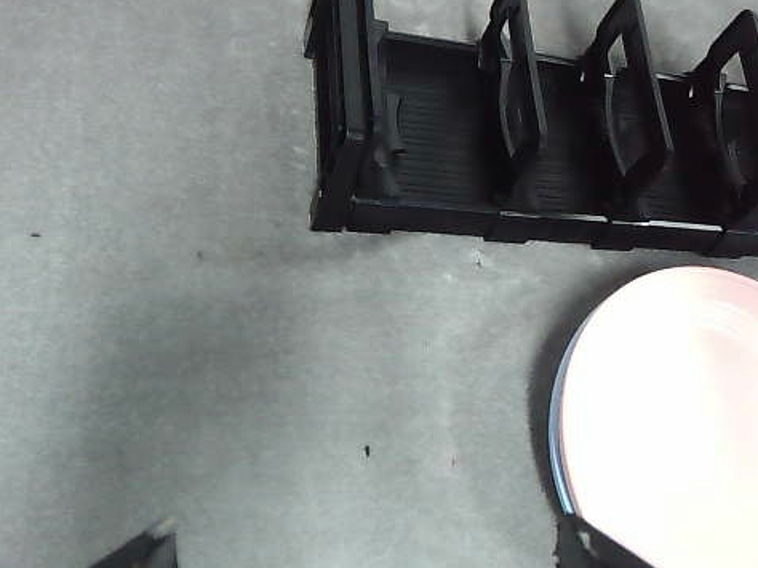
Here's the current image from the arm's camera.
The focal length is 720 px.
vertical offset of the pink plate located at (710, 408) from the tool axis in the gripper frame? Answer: 3.5 in down
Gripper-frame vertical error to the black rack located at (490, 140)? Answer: 1.8 in up
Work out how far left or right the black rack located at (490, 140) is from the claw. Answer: 2.6 in right
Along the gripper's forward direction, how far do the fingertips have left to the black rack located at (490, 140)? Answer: 12.5 in
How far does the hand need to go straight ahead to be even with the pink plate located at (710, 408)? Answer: 10.1 in
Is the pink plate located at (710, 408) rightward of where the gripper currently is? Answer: Yep
